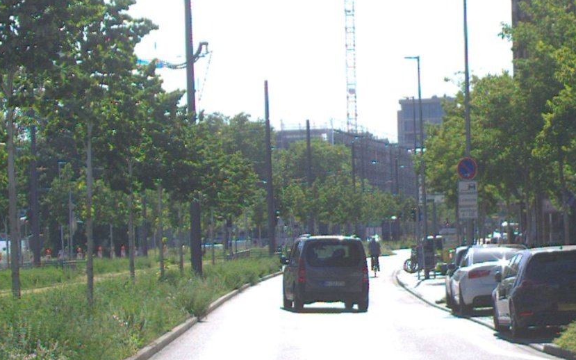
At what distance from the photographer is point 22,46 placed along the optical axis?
92.6 feet

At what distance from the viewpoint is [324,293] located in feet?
186

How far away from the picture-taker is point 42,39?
28.2 meters

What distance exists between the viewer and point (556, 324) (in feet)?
125

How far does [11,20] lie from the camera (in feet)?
92.7

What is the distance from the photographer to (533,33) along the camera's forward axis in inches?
2320

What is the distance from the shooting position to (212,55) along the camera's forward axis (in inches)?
2905

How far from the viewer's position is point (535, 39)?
5946 centimetres
